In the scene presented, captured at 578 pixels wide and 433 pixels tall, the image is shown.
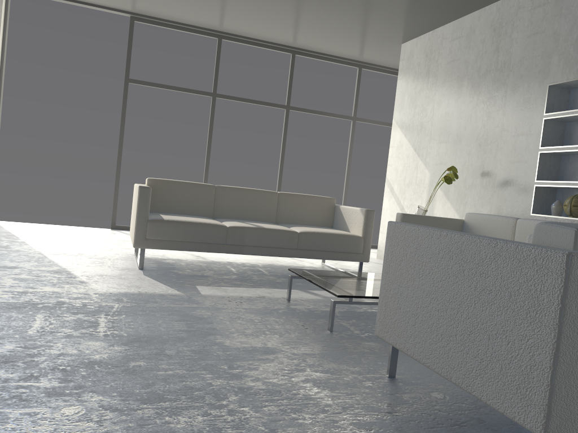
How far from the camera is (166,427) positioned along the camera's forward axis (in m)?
1.33

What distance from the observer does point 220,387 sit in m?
1.64

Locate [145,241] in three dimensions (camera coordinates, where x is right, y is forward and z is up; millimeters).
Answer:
(-1011, 3538, -178)

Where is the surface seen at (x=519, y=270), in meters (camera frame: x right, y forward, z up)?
(0.58, 1.26, -0.14)

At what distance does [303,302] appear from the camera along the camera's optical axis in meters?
3.06

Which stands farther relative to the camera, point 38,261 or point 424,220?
point 424,220

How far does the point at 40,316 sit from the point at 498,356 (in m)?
1.87

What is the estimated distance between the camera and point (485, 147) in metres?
4.32

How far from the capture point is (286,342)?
221 cm

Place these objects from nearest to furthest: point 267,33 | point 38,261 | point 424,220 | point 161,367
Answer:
point 161,367 → point 38,261 → point 424,220 → point 267,33

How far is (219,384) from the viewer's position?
1.66 meters

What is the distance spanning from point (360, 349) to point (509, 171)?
2.51 meters

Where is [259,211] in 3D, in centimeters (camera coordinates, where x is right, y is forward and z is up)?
(-26, 441, 5)

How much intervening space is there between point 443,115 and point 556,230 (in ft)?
12.8

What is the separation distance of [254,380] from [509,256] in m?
0.94

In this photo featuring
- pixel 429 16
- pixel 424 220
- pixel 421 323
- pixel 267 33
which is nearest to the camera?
pixel 421 323

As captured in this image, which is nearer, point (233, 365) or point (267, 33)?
point (233, 365)

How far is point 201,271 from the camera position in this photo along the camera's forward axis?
3.74 m

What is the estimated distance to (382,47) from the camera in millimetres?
5964

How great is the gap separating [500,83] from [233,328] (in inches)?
127

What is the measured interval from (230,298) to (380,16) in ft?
11.3

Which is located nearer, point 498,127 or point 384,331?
point 384,331

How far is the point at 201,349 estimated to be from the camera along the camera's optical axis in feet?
6.52
